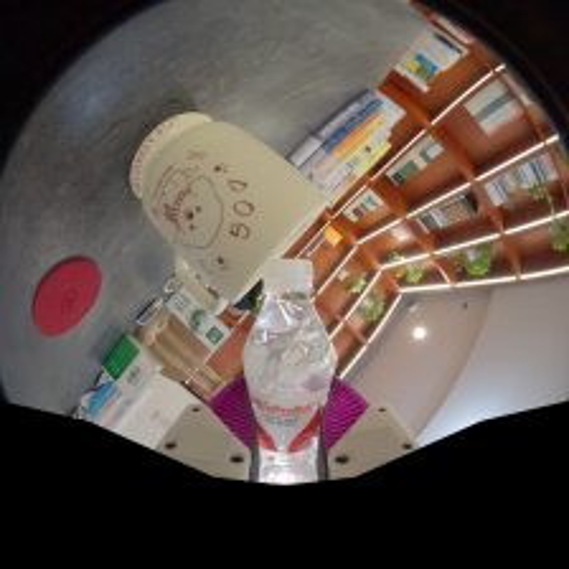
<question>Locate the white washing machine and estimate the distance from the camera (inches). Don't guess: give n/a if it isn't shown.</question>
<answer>n/a</answer>
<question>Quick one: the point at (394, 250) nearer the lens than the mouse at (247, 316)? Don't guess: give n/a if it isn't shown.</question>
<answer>n/a</answer>
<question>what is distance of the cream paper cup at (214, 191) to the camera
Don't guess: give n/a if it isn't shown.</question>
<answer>3.5 inches</answer>
